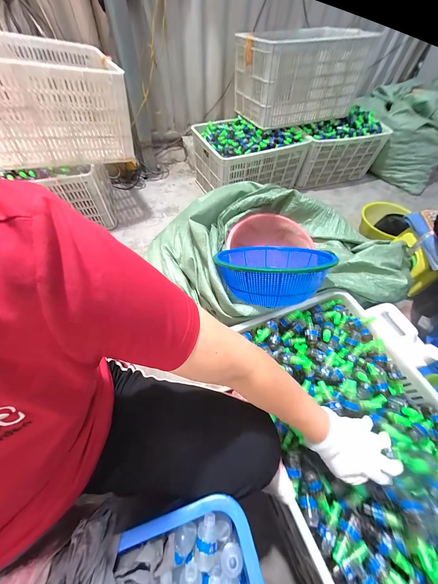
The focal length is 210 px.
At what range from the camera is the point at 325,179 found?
1.41 meters

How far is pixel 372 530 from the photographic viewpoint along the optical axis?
369 millimetres

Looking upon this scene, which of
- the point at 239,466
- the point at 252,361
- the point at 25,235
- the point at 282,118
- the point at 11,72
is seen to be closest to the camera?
the point at 25,235

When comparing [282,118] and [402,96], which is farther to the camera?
[402,96]

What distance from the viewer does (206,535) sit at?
11.88 inches

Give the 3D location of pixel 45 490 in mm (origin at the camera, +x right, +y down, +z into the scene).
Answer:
(-209, 240, 253)

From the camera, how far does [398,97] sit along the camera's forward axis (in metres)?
1.36

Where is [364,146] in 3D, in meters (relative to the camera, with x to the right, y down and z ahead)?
(0.873, -0.871, 1.256)

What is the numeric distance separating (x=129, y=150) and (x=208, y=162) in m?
0.41

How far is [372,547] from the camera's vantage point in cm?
36.3

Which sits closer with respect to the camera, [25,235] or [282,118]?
[25,235]

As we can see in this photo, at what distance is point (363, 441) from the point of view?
368 mm

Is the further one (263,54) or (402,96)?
(402,96)

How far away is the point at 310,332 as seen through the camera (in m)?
0.56

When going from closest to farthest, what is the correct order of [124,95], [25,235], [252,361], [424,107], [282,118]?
[25,235] < [252,361] < [124,95] < [282,118] < [424,107]

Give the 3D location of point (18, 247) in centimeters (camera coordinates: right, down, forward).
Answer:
(-11.3, -2.5, 11.8)

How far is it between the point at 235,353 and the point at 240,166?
112.0cm

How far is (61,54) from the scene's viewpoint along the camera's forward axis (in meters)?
0.91

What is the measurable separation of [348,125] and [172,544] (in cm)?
177.9

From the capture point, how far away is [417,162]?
1.35 metres

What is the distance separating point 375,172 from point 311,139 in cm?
61.7

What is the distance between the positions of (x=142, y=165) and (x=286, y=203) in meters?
1.01

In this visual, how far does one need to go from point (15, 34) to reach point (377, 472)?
6.027 feet
